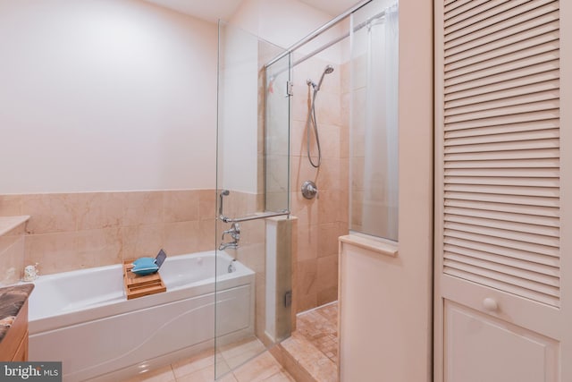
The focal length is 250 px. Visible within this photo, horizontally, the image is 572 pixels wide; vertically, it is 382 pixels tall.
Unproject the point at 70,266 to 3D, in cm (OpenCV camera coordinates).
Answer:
(-177, 62, 209)

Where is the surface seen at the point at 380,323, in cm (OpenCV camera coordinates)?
(41, 58, 111)

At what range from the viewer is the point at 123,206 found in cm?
227

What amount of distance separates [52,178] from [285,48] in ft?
6.98

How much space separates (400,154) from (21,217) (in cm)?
256

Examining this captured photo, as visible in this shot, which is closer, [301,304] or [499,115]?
[499,115]

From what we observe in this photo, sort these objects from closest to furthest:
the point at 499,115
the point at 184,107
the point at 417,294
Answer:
1. the point at 499,115
2. the point at 417,294
3. the point at 184,107

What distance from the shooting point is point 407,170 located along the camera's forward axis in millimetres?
1011

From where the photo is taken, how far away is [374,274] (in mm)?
1143

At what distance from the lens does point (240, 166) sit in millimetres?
1803

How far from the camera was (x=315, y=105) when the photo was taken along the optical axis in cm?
229

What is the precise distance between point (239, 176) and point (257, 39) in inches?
39.9

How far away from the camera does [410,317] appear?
100 centimetres

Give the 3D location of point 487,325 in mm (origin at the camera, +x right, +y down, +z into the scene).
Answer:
(646, 430, 814)

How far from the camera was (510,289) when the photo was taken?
76cm

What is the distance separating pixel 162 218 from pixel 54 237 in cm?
78

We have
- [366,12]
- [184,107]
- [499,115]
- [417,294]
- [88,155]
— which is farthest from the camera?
[184,107]

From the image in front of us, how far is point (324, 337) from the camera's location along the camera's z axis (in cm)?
190

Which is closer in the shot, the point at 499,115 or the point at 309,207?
the point at 499,115

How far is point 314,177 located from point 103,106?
6.29 feet

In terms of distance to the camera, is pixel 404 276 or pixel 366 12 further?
pixel 366 12

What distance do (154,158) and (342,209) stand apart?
1.87m

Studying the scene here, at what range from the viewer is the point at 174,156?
2.49m
